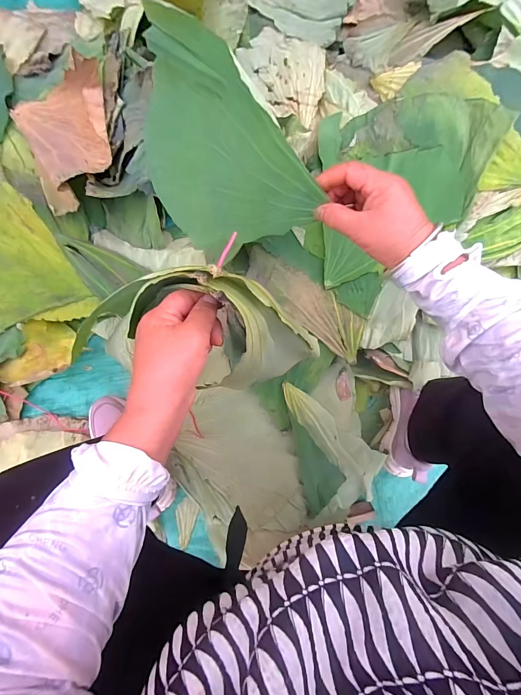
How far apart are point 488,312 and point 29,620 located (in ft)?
1.219

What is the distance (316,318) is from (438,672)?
1.849 feet

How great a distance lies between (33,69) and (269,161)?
76.1cm

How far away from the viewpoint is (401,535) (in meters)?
0.222

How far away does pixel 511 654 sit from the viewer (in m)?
0.154

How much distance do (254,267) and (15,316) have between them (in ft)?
1.506

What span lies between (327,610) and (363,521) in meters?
0.556

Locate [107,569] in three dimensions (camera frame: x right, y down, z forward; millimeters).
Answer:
(-102, 149, 227)

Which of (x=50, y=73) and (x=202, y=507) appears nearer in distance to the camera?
(x=202, y=507)

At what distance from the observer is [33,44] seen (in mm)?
782

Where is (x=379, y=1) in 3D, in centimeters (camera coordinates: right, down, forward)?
(30.5, -89.1, 92.6)

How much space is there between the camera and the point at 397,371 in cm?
68.6

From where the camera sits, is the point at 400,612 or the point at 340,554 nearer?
the point at 400,612

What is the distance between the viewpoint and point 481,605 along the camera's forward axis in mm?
176

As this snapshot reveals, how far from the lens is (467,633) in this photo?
169 millimetres

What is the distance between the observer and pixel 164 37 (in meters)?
0.343

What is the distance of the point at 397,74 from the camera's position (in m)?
0.657

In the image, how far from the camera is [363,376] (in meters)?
0.703

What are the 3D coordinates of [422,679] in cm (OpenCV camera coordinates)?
(6.9, 14.0, 14.6)

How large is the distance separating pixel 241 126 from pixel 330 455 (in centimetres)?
54.9

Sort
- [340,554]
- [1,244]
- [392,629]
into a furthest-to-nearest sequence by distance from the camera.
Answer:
1. [1,244]
2. [340,554]
3. [392,629]

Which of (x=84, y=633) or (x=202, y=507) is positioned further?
(x=202, y=507)

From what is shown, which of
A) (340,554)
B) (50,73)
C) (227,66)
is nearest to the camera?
(340,554)
